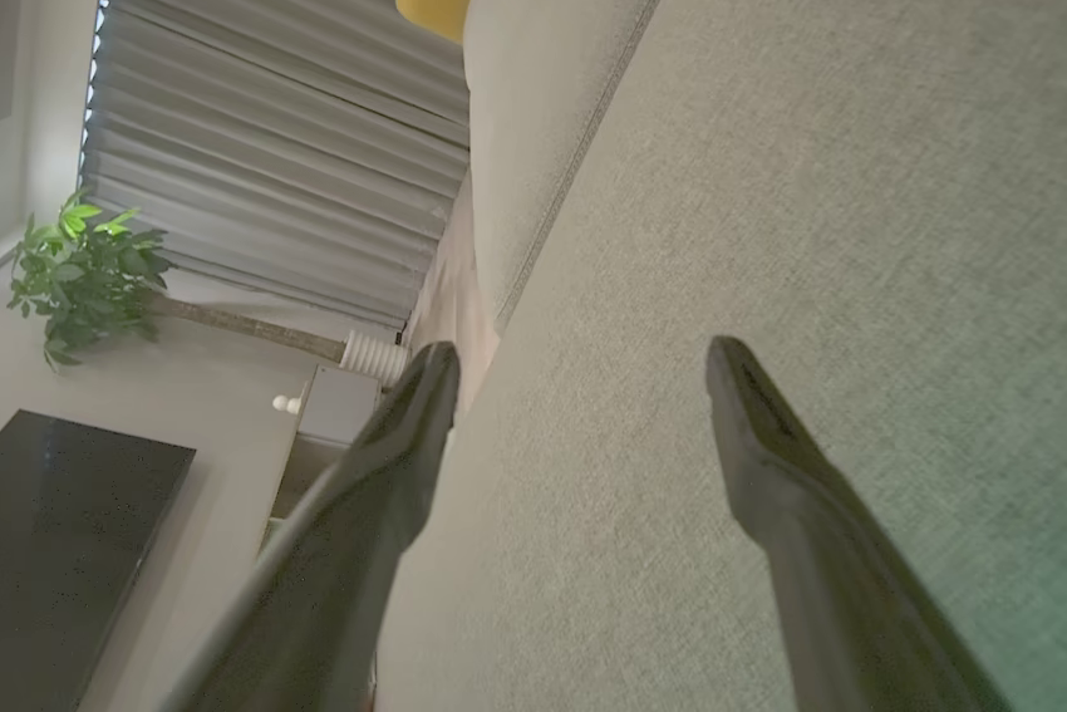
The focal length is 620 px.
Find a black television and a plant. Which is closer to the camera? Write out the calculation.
Black television: at (9, 549), depth ≈ 211.6 cm
Plant: at (79, 280), depth ≈ 298.0 cm
Comparison: 211.6 < 298.0
Closer: black television
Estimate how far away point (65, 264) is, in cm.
293.0
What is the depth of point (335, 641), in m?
0.066
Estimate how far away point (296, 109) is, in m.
3.604
